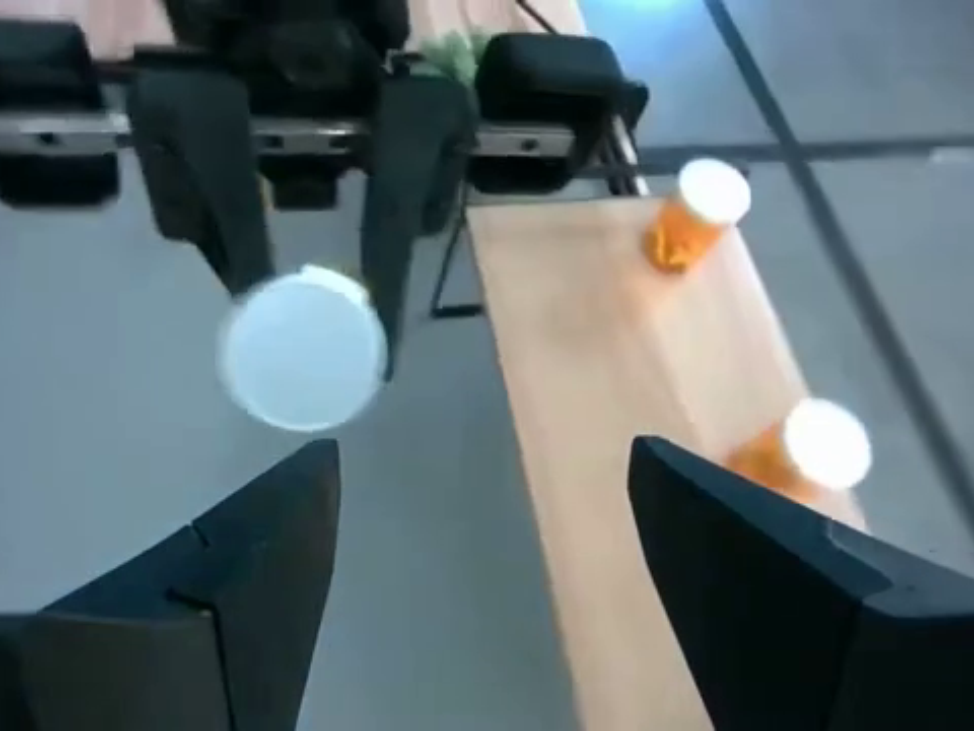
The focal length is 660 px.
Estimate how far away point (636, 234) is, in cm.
45.6
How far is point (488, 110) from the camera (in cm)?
20.4
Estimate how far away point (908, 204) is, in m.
1.943
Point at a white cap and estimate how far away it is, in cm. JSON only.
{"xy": [301, 336], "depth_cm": 10.4}
